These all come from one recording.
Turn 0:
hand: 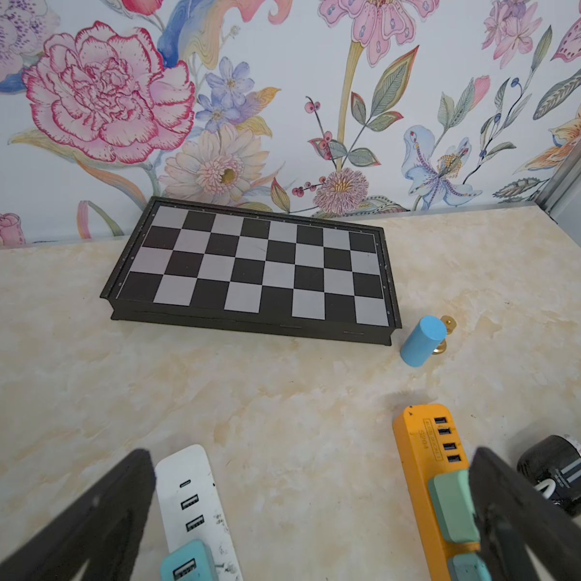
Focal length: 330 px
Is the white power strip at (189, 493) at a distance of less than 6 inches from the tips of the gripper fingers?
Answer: No.
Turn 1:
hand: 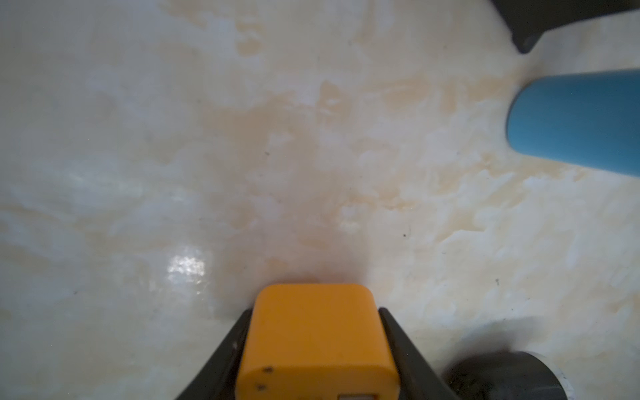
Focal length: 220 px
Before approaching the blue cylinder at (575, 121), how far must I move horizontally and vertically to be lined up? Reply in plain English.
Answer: Needs 3.3 inches right and 3.0 inches up to point at the blue cylinder at (575, 121).
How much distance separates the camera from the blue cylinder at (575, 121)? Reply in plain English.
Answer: I'd estimate 2.9 inches.
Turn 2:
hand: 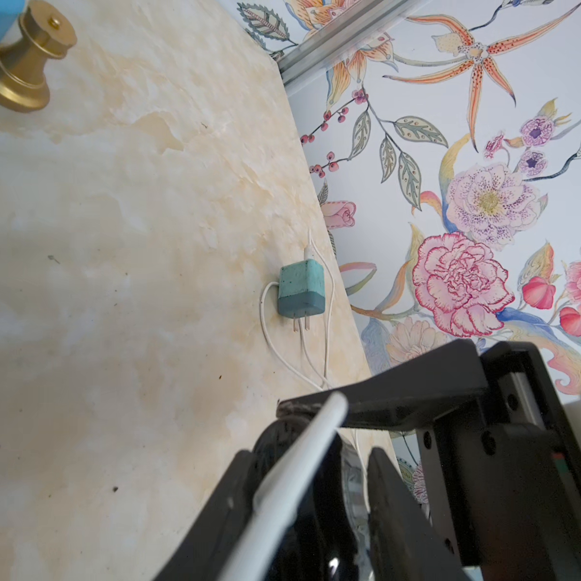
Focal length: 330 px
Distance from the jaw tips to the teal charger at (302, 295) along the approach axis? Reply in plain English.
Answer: About 8.0 inches.
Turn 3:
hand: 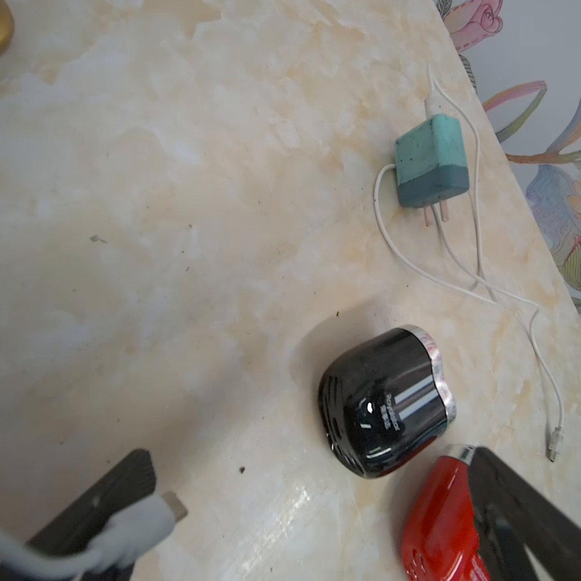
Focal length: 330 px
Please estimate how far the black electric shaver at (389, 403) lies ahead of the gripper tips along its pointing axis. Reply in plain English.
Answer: 1.8 inches along the approach axis.
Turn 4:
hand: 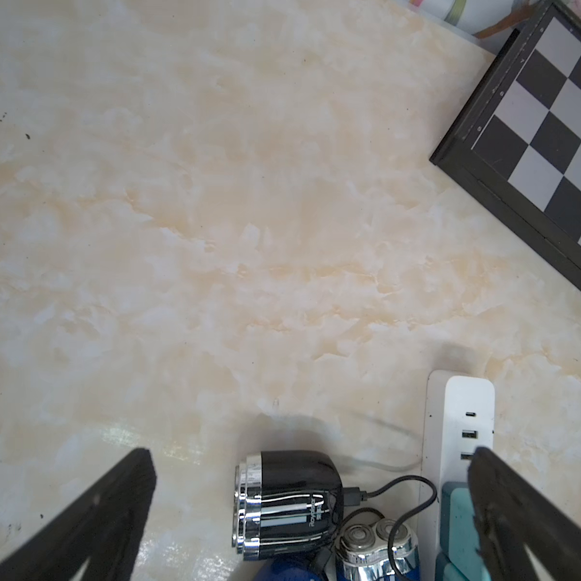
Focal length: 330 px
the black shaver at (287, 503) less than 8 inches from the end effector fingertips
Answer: Yes.
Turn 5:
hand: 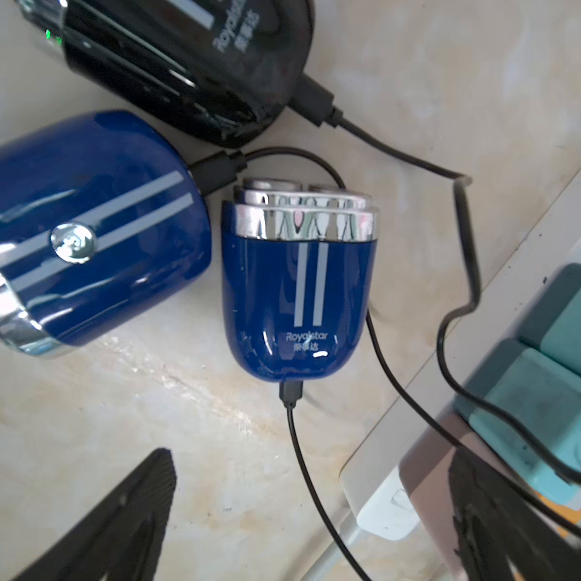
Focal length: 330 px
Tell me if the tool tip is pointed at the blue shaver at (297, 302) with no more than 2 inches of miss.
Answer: Yes.
